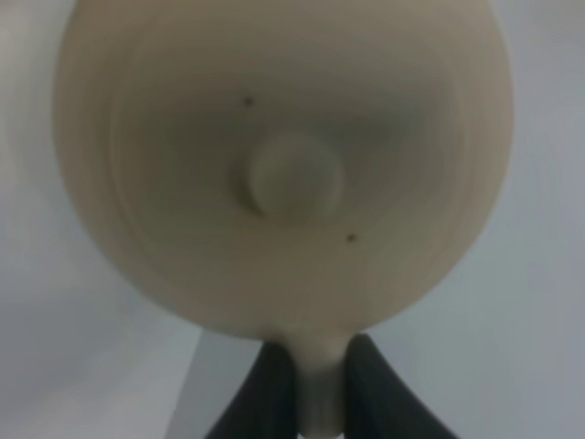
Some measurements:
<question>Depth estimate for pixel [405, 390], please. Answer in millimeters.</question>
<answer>roughly 90 millimeters</answer>
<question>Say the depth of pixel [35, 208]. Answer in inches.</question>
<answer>roughly 8.2 inches</answer>
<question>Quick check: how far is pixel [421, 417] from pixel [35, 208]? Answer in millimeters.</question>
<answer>roughly 173 millimeters</answer>
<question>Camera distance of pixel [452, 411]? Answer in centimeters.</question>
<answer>roughly 28.0 centimeters</answer>
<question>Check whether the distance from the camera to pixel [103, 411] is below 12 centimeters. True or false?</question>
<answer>false</answer>
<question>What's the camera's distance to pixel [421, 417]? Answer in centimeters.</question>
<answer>roughly 8.4 centimeters</answer>
